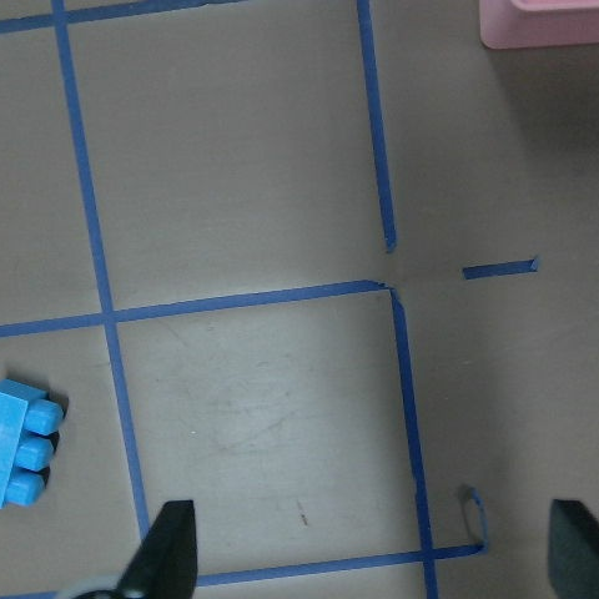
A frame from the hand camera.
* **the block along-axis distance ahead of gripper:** 296mm
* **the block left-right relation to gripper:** left
